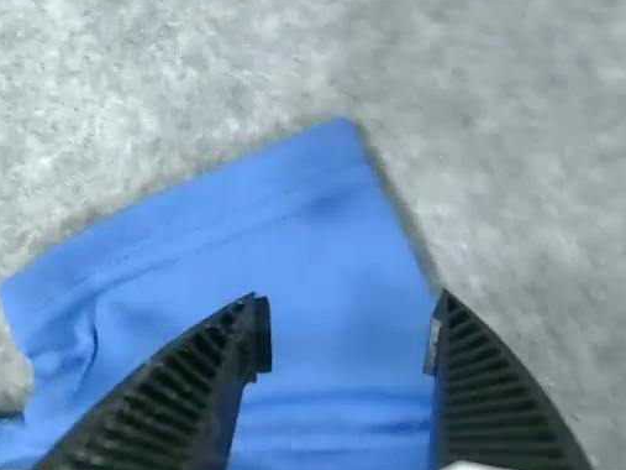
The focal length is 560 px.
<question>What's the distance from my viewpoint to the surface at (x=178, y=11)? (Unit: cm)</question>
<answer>Its depth is about 14.6 cm.</answer>
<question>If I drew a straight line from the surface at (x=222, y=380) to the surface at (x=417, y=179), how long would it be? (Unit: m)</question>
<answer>Close to 0.079 m.</answer>
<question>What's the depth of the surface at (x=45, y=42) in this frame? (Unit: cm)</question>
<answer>The depth is 14.9 cm.</answer>
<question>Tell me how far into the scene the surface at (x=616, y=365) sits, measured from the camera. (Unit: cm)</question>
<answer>Around 16.5 cm.</answer>
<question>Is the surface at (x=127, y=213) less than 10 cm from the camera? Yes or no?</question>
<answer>no</answer>
